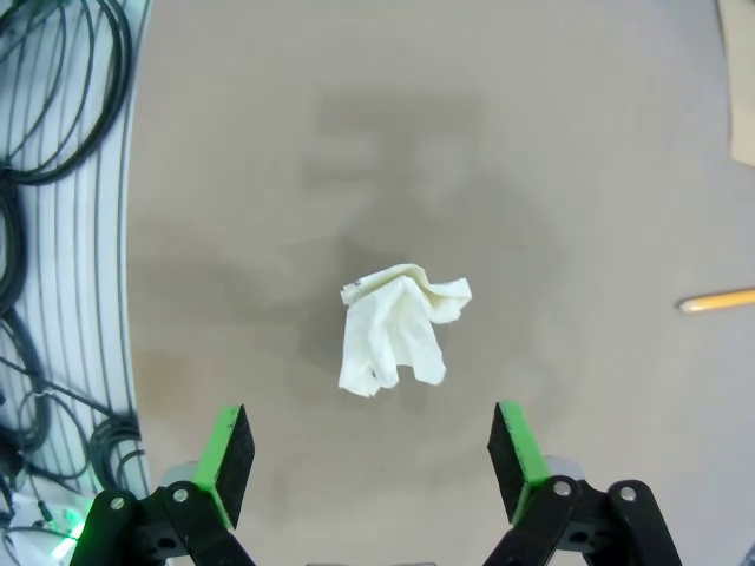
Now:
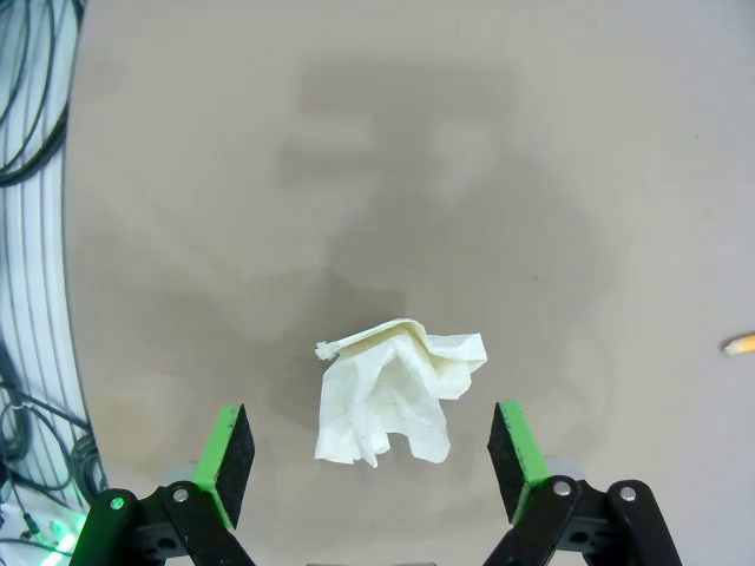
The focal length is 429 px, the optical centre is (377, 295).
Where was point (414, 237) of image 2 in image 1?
[412, 210]
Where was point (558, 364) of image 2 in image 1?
[530, 313]
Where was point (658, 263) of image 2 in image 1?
[608, 230]
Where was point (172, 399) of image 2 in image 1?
[213, 349]
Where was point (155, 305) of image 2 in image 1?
[204, 268]
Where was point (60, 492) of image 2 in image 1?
[75, 480]
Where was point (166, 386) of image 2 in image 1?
[209, 337]
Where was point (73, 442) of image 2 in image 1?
[93, 428]
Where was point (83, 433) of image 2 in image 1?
[103, 418]
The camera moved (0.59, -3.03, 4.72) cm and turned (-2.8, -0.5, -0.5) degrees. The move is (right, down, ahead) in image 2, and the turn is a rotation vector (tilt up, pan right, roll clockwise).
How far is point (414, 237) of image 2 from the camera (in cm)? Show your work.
In image 1: (412, 210)
Lens distortion: small
Corrected for the turn = (412, 210) rotated by (2.8, 0.5, 0.5) degrees = (417, 188)
Shift in y = 188 - 237 = -49 px
Pixels from centre = 188 - 295 = -107 px
Depth = (focal length × move down - pixels from centre × move ahead) / shift = (429 × (-3.03) - (-107) × 4.72) / (-49) = (-1299.87 - (-505.04)) / (-49) = -794.83 / (-49) = 16.2 cm
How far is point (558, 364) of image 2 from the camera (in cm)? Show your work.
In image 1: (530, 313)
Lens distortion: too large to triangulate
Estimated depth ≈ 17.1 cm
